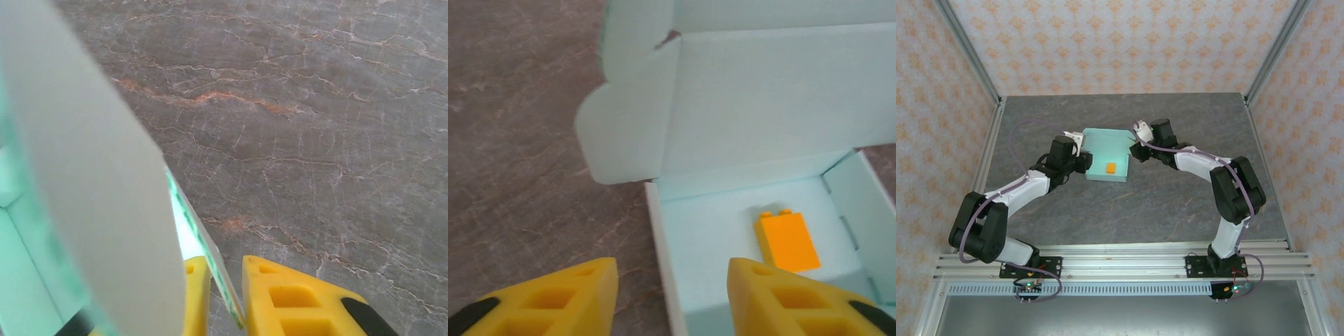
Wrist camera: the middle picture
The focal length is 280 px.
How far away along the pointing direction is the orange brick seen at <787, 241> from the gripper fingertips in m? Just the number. 0.081
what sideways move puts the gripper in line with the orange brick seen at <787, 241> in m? right by 0.080
